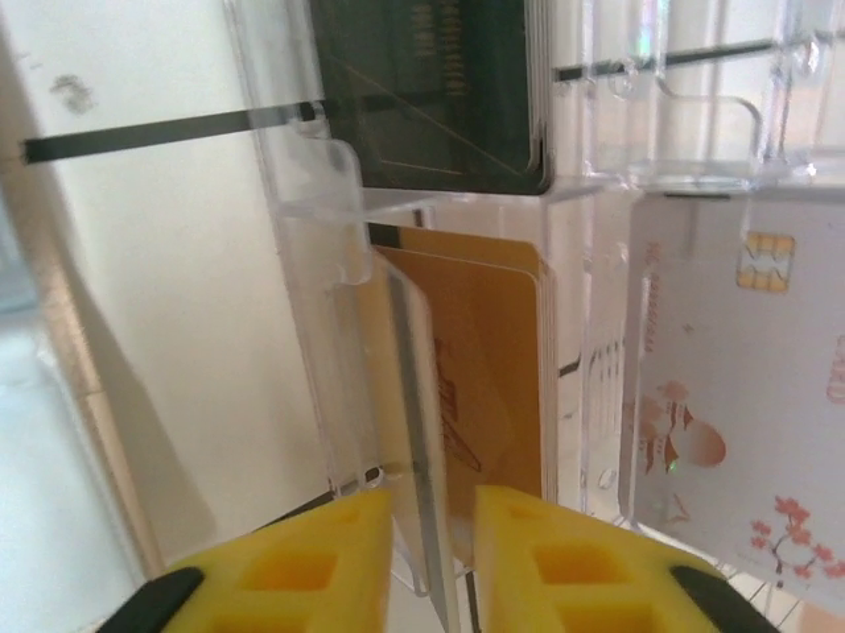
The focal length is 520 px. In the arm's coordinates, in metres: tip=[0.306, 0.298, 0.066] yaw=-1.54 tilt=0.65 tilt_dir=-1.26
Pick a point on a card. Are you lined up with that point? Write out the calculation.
Card: at (732, 458)
Spot straight below the gripper: (311, 410)
Gap right in the picture ≈ 0.066 m
Gap up in the picture ≈ -0.003 m
Picture right, in the arm's axes = (cos(yaw), sin(yaw)) = (cos(-1.54), sin(-1.54)) = (0.031, -1.000)
Picture up, in the arm's axes = (-sin(yaw), cos(yaw)) = (1.000, 0.031)
Move = gap right × picture right + gap up × picture up = 0.066 × (0.031, -1.000) + (-0.003) × (1.000, 0.031) = (-0.001, -0.066) m
Target = tip + move = (0.306, 0.298) + (-0.001, -0.066) = (0.305, 0.232) m
Distance to move = √((-0.001)² + (-0.066)²) = 0.066 m
Lined up (within 0.02 m)? 0.066 ≥ 0.02, so no
